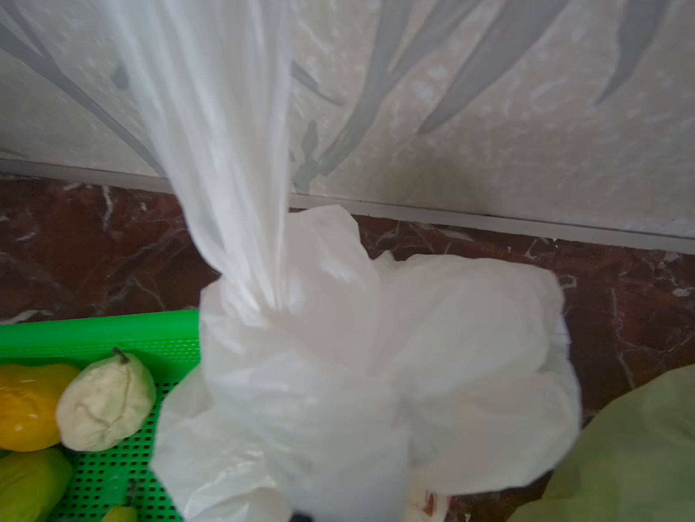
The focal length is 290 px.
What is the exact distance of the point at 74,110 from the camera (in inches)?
12.52

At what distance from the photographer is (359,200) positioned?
13.97 inches

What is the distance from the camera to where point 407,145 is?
26.9 cm

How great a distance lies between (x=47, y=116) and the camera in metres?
0.34

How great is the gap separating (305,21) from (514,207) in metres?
0.25

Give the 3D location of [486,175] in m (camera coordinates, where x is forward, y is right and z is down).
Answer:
(0.280, 0.130, -0.075)

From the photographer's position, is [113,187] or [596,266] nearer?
[596,266]

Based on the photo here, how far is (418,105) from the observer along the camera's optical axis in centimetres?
23.0

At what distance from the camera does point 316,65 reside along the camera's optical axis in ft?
0.71

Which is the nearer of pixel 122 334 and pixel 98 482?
pixel 122 334

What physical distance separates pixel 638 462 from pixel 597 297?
0.14 meters

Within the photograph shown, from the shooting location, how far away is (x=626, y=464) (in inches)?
7.46

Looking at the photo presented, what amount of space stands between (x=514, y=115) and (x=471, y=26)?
0.07 m

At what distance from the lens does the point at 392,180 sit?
0.32 metres

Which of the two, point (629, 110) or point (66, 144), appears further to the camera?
point (66, 144)

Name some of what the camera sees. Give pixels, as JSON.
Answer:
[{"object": "handle strip", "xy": [212, 136]}]

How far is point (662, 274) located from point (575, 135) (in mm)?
165

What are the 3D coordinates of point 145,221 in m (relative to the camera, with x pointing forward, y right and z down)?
(0.371, -0.261, -0.047)
